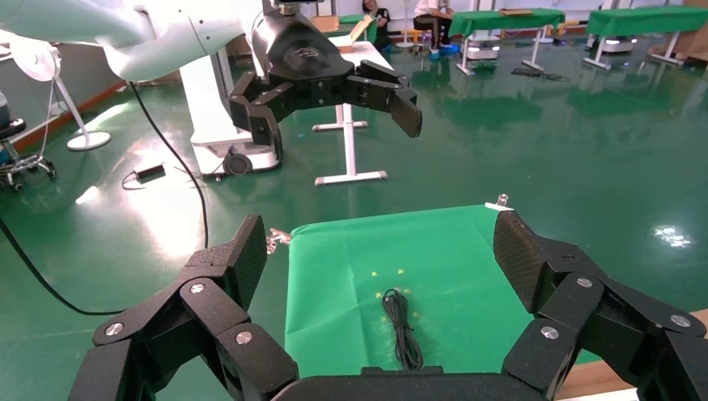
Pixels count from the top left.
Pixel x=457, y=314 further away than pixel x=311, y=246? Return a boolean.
false
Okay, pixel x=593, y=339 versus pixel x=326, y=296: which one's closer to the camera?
pixel x=593, y=339
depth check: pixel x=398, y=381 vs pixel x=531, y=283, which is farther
pixel x=531, y=283
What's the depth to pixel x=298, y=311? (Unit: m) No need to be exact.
0.70
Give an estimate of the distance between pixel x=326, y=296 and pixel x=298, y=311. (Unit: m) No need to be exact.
0.06
